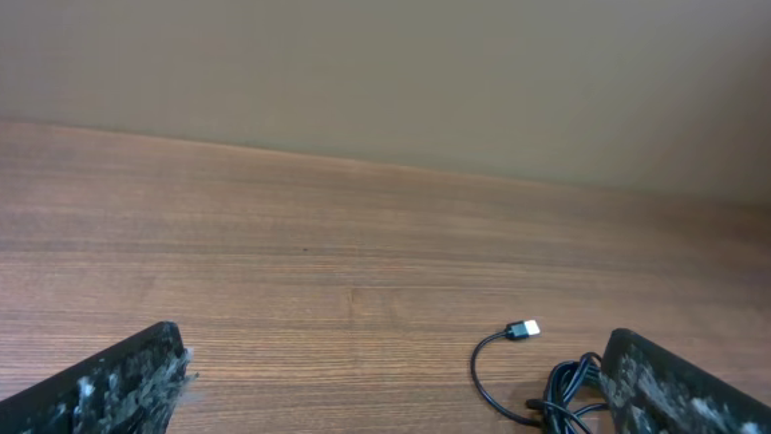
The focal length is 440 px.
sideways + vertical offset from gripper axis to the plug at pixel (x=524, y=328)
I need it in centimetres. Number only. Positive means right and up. (11.1, -20.2)
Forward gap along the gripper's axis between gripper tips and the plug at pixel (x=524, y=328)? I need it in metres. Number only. 0.220
